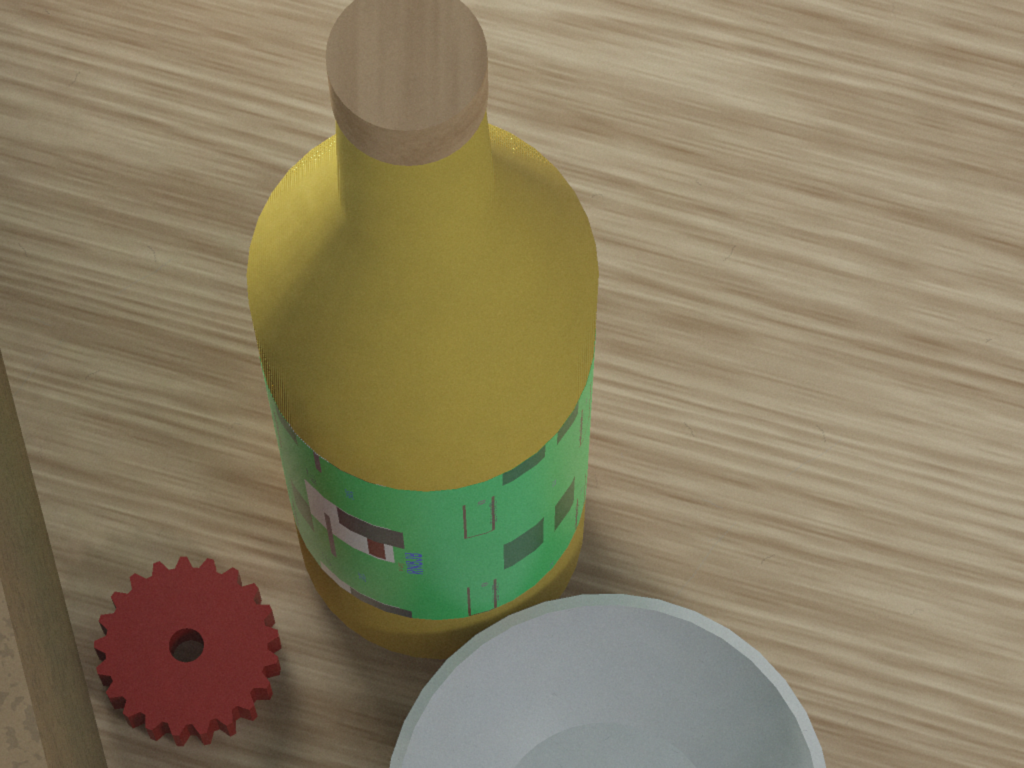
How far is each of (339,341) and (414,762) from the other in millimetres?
187

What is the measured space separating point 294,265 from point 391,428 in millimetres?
41

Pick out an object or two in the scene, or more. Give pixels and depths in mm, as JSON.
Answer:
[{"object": "gear", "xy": [176, 621], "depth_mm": 921}]

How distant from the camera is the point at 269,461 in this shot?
0.95 m

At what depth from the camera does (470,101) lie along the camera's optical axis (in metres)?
0.66

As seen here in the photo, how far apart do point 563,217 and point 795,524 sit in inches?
8.36

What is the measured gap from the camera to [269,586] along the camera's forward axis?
937 millimetres

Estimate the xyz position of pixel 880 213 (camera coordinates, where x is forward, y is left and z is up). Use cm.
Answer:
(97.0, -10.1, 4.7)

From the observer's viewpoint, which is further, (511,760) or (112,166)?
(112,166)

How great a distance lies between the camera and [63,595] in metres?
0.94

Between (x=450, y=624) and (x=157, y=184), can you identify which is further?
(x=157, y=184)

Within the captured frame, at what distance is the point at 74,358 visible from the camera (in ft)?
3.14

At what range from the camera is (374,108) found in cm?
65.4

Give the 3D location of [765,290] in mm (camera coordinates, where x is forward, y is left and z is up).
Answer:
(963, -69, 25)

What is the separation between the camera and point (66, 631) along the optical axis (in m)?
0.90

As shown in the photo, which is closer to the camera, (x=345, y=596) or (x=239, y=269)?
(x=345, y=596)

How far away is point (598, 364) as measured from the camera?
0.96 m

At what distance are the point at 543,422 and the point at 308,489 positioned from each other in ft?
0.26
